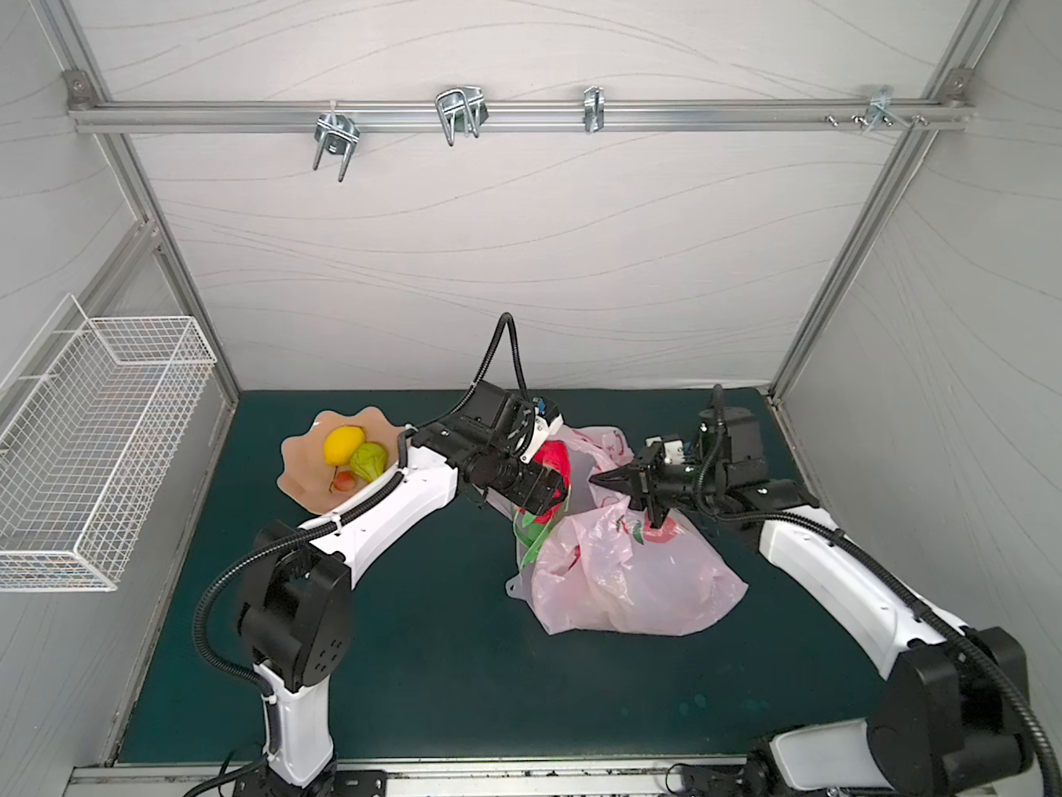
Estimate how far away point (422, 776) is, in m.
0.78
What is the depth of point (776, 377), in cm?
126.4
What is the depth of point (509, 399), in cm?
71.2
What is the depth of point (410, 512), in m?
0.57
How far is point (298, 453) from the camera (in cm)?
108.8
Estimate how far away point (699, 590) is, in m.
0.81
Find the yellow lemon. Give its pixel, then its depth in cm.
(338, 447), 108.4 cm
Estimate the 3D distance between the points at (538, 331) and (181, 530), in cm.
78.8
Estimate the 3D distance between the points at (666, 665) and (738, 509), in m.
0.37
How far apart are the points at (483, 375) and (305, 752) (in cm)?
46.8
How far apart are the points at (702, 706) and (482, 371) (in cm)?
58.1
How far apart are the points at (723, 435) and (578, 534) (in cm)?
22.5
